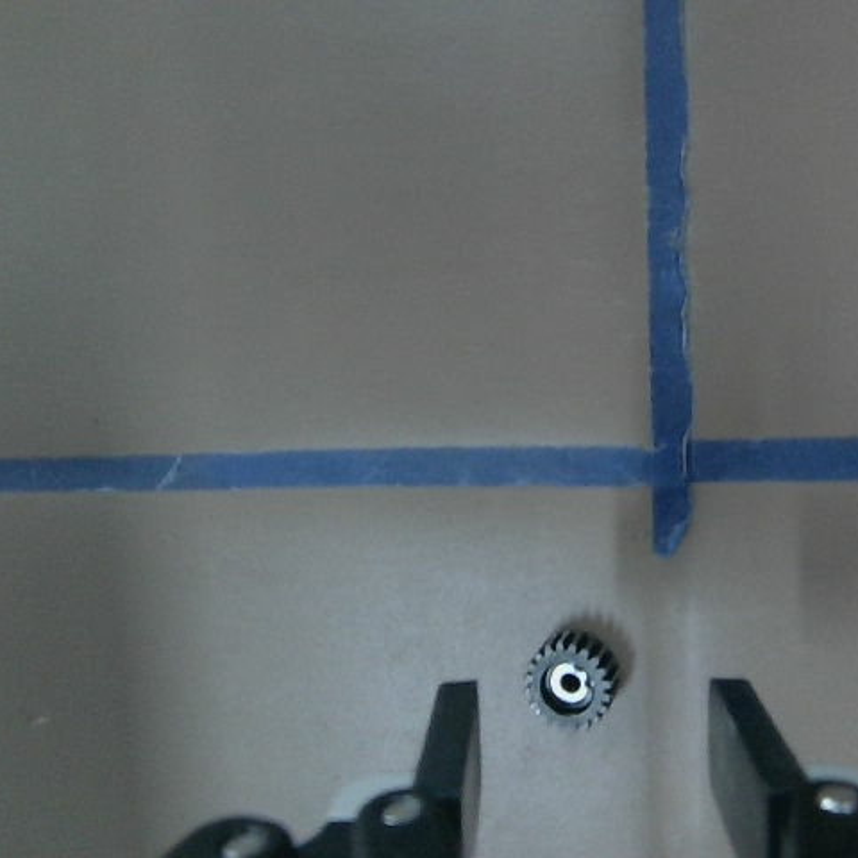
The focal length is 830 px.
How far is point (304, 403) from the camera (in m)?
0.223
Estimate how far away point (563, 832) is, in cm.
21.2
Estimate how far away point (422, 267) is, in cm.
21.2
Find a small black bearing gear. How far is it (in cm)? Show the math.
Location: (572, 674)
Endpoints: (552, 720), (593, 637)
Span in pixels = √((593 − 552)² + (720 − 637)²) = 93 px
Physical span ≈ 2.4 cm
Depth = focal length × physical span / span in pixels = 830 × 2.4 / 93 = 21.4 cm
